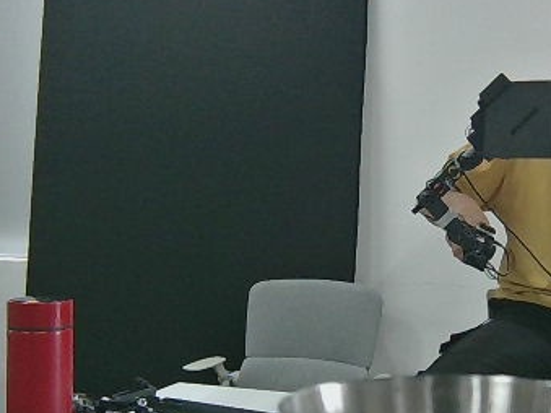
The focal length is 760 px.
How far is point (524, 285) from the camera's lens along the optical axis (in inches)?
61.37

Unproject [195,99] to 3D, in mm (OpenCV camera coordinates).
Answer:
(-261, -354, 2630)

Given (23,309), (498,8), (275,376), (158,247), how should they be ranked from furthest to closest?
(158,247), (498,8), (275,376), (23,309)

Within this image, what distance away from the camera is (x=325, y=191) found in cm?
247.5

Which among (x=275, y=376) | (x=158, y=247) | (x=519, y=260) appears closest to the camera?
(x=519, y=260)

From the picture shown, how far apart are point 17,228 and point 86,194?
0.458 meters

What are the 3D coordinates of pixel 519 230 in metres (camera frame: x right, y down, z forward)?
(0.523, 0.048, 1.581)

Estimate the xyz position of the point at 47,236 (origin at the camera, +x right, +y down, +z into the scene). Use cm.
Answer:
(-79.0, 11.0, 277.8)

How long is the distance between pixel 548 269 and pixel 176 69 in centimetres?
157.1

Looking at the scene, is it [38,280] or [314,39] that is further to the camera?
[38,280]

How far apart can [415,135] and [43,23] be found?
1.374 metres

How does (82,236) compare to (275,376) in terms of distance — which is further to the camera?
(82,236)

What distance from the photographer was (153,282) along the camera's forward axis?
8.647 ft

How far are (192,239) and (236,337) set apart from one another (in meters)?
0.361

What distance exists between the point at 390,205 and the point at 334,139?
0.940ft

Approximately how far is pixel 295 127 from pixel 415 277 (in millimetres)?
631

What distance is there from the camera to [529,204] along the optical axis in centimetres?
155.3

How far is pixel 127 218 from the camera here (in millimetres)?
2682

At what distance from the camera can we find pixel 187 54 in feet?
8.699

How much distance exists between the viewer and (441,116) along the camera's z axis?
2.448 m

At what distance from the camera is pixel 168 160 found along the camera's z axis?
2.647m

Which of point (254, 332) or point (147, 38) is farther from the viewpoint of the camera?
point (147, 38)

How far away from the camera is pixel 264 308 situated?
2348mm
